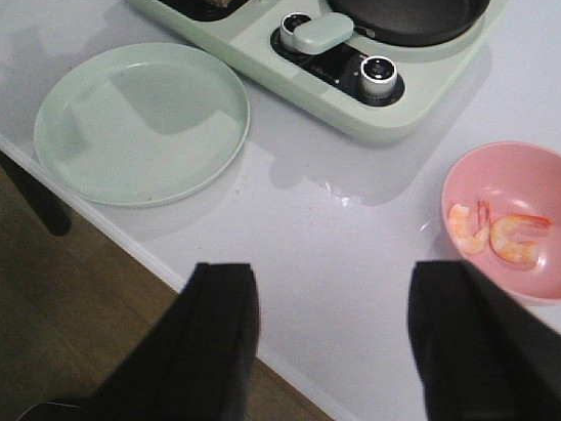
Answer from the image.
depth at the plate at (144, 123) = 18 inches
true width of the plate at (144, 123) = 7 inches
